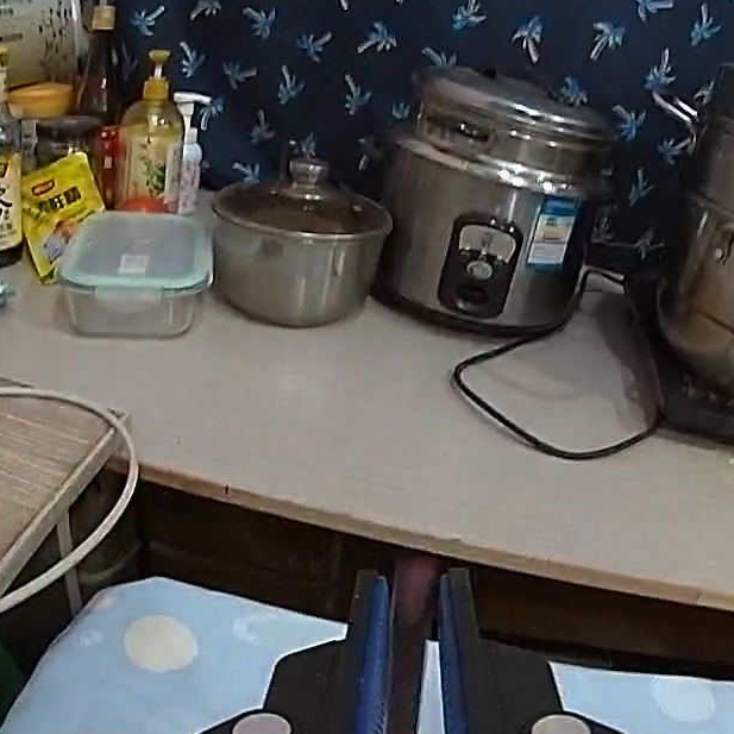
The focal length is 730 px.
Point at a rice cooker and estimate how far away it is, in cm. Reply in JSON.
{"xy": [494, 177], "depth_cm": 69.6}
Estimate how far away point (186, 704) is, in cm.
39.1
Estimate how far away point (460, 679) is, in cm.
9.2
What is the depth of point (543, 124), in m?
0.68
